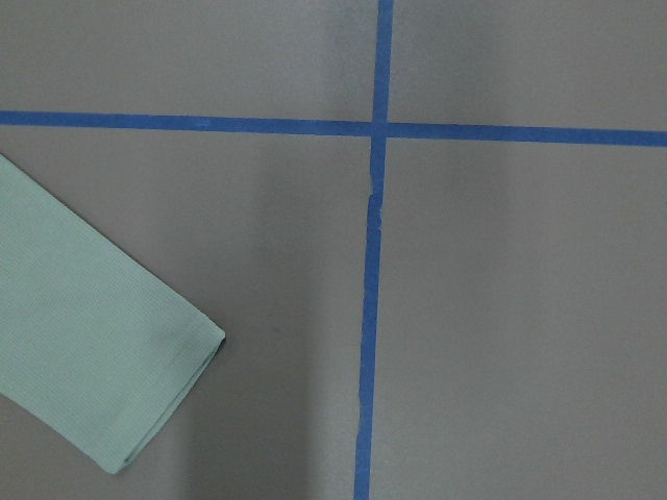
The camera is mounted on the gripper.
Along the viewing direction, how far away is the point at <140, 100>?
334 millimetres.
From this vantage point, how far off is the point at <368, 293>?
323 millimetres.
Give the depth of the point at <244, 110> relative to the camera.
329 millimetres.
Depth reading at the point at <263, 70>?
329 millimetres.
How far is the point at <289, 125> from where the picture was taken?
328 millimetres.
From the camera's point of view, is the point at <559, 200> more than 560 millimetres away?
No.
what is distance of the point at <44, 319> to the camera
335 millimetres.
